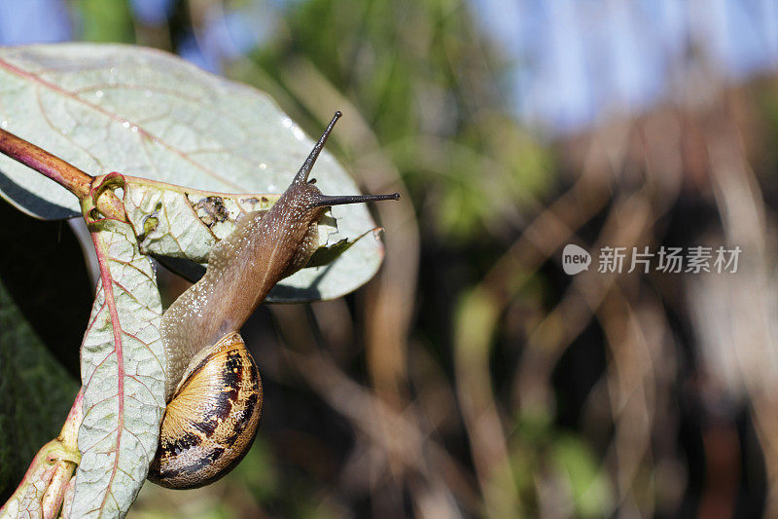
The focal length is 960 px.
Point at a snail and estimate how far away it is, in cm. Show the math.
Position in the image: (218, 343)
Opposite edges: (165, 486), (337, 112)
Apparent size = √((337 − 165)² + (486 − 112)²) = 412 px
Actual size ≈ 7.6 cm
Depth = focal length × actual size ÷ apparent size = 960 × 7.6 ÷ 412 = 17.7 cm
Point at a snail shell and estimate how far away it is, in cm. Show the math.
Position in the image: (209, 418)
Opposite edges: (176, 488), (244, 344)
Apparent size = √((244 − 176)² + (488 − 344)²) = 159 px
Actual size ≈ 2.9 cm
Depth = focal length × actual size ÷ apparent size = 960 × 2.9 ÷ 159 = 17.5 cm
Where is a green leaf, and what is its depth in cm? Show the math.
Position in the image: (119, 377)
Opposite edges: (113, 514), (127, 225)
Apparent size = √((127 − 113)² + (514 − 225)²) = 289 px
Actual size ≈ 4.5 cm
Depth = focal length × actual size ÷ apparent size = 960 × 4.5 ÷ 289 = 14.9 cm
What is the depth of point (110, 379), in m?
0.149
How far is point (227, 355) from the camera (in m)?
0.178
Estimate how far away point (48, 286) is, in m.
0.186
